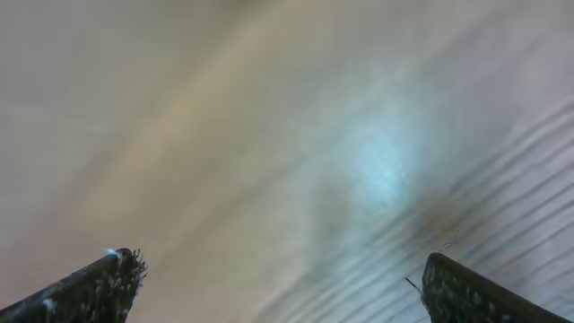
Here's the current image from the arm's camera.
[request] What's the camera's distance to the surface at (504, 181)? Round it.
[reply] approximately 0.20 m
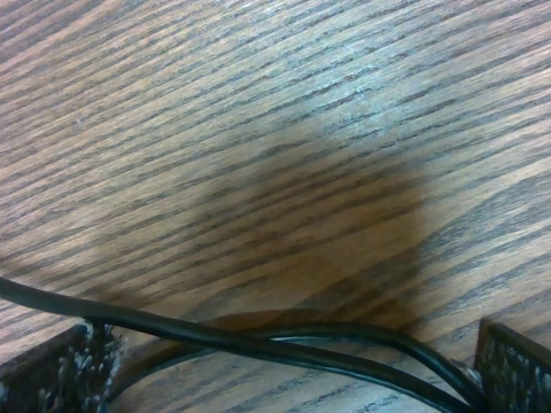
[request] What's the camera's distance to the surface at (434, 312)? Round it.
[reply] approximately 0.10 m
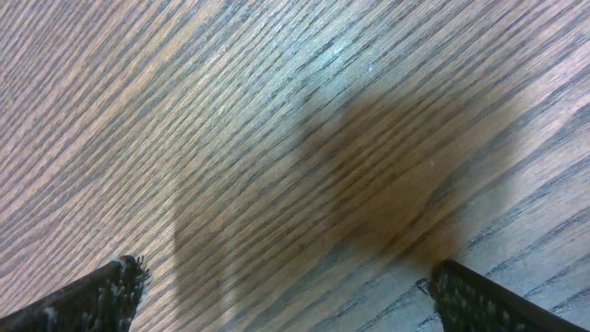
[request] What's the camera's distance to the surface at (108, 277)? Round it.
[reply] approximately 0.08 m
